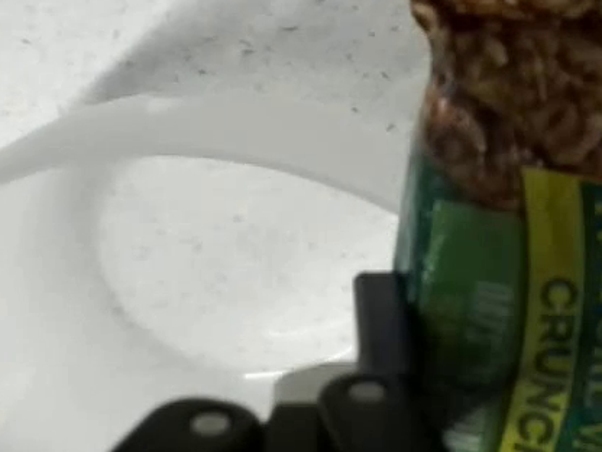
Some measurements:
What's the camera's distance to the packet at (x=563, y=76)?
13.9 centimeters
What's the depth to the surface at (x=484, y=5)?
13.9 centimeters
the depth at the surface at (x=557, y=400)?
15.0 centimeters
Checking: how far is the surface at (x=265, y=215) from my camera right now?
34.6 centimeters
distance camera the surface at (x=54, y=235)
34.4 centimeters
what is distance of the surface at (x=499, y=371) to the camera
15.1 centimeters
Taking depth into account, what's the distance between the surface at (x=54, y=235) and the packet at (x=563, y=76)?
23.5 centimeters
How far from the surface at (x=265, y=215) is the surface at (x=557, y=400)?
20.4 centimeters
